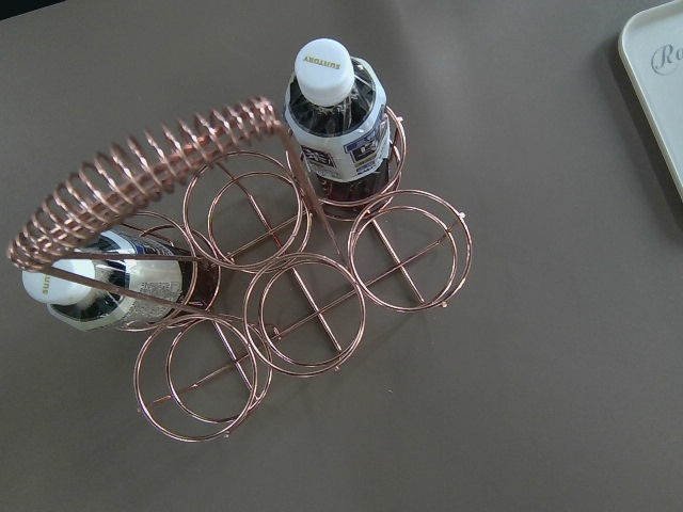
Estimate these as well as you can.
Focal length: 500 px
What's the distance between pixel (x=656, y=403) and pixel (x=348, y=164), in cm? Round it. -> Best guess: 35 centimeters.
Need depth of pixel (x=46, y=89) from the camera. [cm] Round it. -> 50 centimeters from the camera.
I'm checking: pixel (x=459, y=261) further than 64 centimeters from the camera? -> No
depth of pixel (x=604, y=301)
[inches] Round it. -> Looks like 18 inches.
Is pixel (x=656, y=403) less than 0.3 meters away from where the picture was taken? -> No
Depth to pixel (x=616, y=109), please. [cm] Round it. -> 47 centimeters.
